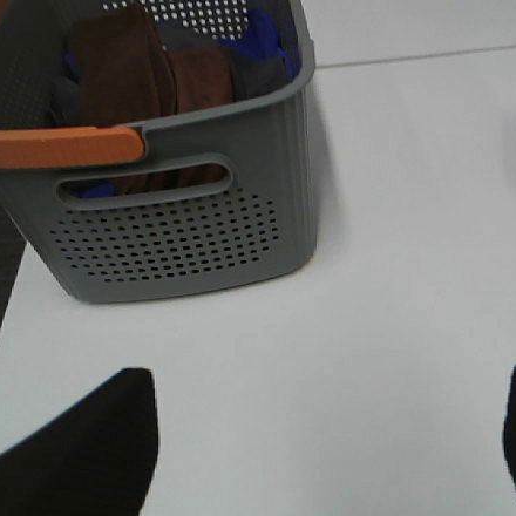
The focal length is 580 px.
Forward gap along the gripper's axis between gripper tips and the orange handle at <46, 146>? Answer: 26.4 cm
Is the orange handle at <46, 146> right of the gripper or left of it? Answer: Left
